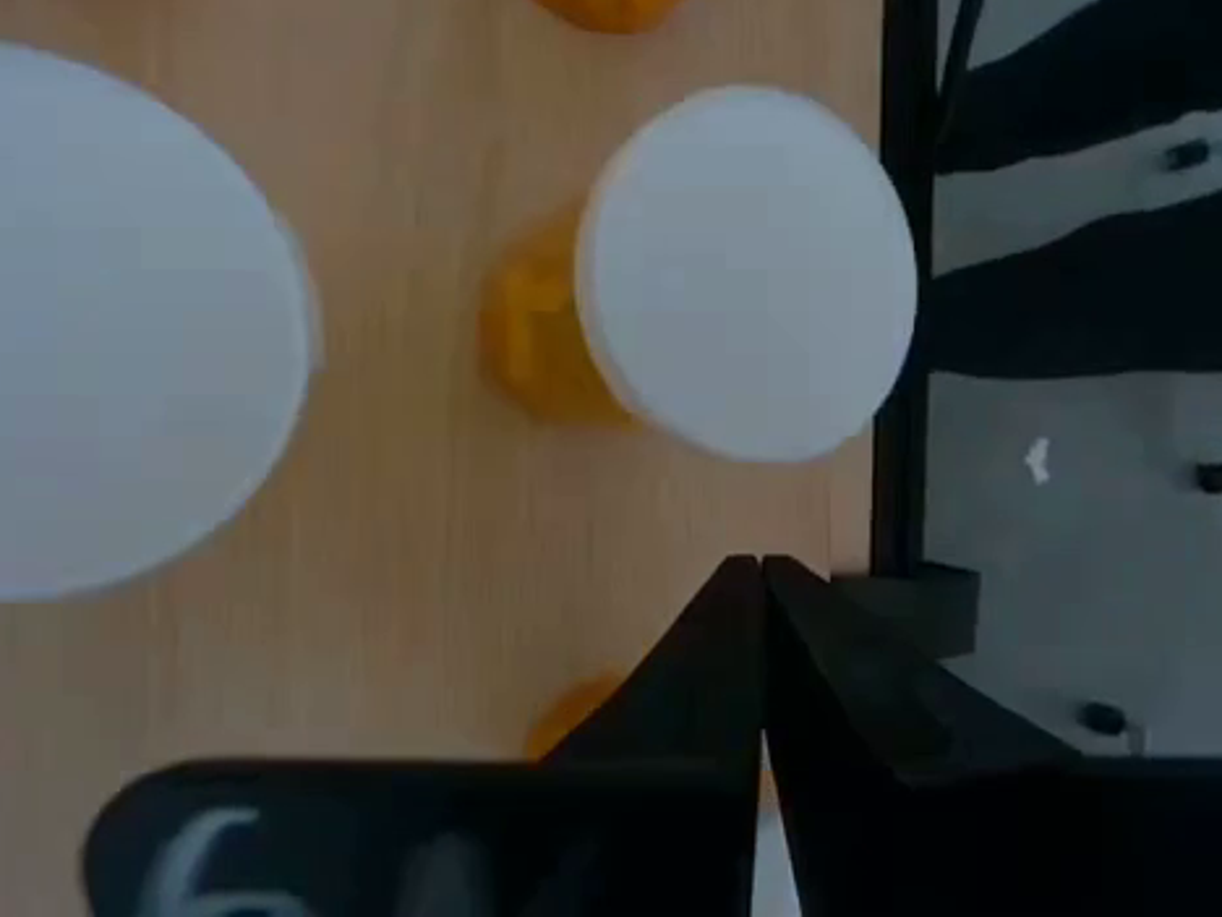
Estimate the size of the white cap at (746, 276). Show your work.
Physical span ≈ 4.3 cm
Opposite edges: (746, 87), (746, 458)
Span in the image = 458 − 87 = 371 px
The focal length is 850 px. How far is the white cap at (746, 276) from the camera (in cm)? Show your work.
Distance from the camera = focal length × physical span ÷ span in the image = 850 × 4.3 ÷ 371 = 9.9 cm
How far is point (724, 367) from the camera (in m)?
0.097
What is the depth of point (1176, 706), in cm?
157.9
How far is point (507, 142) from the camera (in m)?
0.164
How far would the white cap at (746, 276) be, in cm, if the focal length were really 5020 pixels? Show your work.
Distance from the camera = focal length × physical span ÷ span in the image = 5020 × 4.3 ÷ 371 = 58.2 cm
